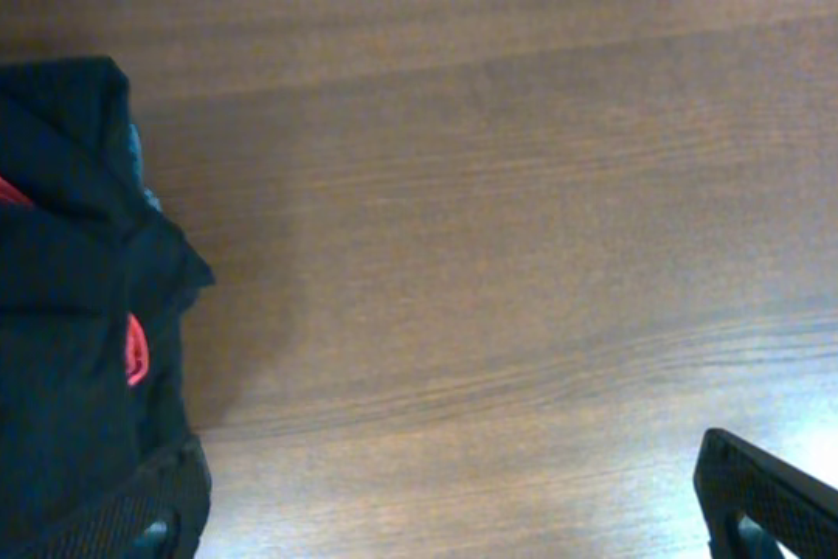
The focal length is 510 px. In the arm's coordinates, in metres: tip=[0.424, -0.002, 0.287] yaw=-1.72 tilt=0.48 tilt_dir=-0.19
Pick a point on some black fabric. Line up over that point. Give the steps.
Black fabric: at (76, 261)
Where the gripper would land: (446, 333)
Gap right in the picture ~ -0.193 m
Gap up in the picture ~ 0.046 m
Picture right, in the arm's axes = (cos(yaw), sin(yaw)) = (cos(-1.72), sin(-1.72)) = (-0.149, -0.989)
Picture up, in the arm's axes = (-sin(yaw), cos(yaw)) = (0.989, -0.149)
Move = gap right * picture right + gap up * picture up = -0.193 * (-0.149, -0.989) + 0.046 * (0.989, -0.149) = (0.074, 0.184) m
Goal = tip + move = (0.424, -0.002) + (0.074, 0.184) = (0.498, 0.182) m
Length of the move = sqrt(0.074**2 + 0.184**2) = 0.198 m
Already lined up (within 0.02 m)? 0.198 >= 0.02, so no
